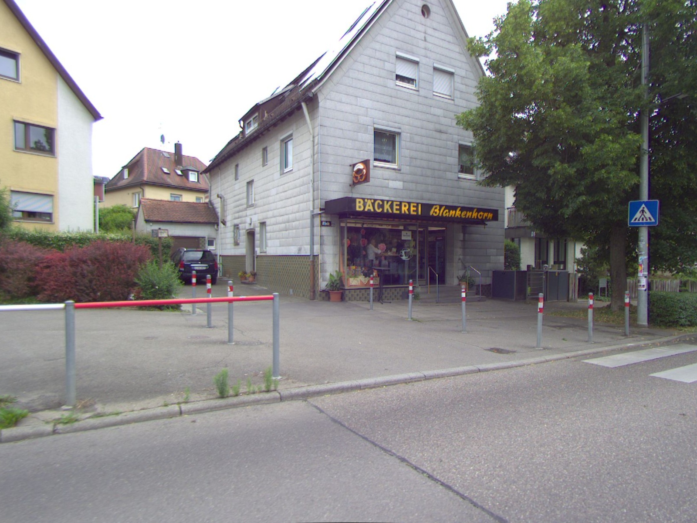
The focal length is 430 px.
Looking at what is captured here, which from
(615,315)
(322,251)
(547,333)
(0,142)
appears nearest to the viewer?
(547,333)

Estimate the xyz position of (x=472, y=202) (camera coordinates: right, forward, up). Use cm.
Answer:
(498, 1726, 229)

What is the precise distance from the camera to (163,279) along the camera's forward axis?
1063 cm

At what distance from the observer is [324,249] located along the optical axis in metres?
13.8

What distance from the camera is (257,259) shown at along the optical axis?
18.5 m

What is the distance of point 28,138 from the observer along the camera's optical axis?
20995 mm

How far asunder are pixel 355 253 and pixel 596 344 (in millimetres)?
8381

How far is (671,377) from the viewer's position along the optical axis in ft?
19.2

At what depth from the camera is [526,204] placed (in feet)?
39.3

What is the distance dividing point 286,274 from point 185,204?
37.0 feet

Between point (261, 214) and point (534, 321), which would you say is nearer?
point (534, 321)

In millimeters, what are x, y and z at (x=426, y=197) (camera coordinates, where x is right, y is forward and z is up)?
(2884, 15974, 2305)

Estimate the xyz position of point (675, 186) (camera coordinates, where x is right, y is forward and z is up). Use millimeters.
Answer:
(8553, 11211, 1889)

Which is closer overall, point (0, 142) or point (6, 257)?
point (6, 257)

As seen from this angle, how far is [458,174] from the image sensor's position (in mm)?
16750

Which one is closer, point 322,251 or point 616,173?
point 616,173

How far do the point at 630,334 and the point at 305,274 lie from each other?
9.23 m

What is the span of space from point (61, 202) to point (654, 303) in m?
22.2

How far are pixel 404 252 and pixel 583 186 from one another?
6.79 metres

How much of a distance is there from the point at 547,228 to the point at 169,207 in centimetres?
1862

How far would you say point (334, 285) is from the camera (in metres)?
13.6

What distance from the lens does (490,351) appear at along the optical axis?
23.0ft

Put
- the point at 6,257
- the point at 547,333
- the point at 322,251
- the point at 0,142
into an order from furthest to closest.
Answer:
the point at 0,142 > the point at 322,251 > the point at 6,257 > the point at 547,333
